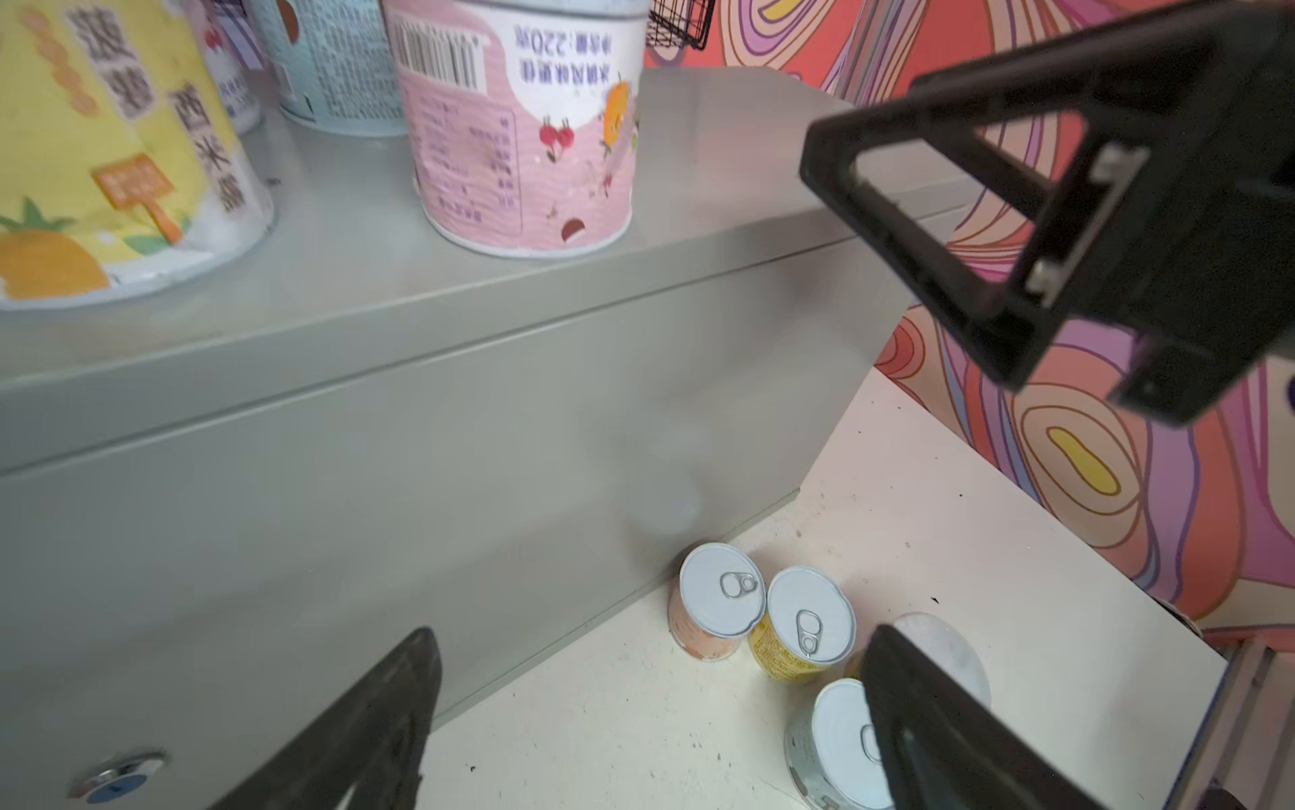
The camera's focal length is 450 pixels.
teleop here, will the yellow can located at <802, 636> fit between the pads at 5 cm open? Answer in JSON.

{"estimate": false}

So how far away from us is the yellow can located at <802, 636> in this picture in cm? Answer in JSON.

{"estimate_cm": 36.7}

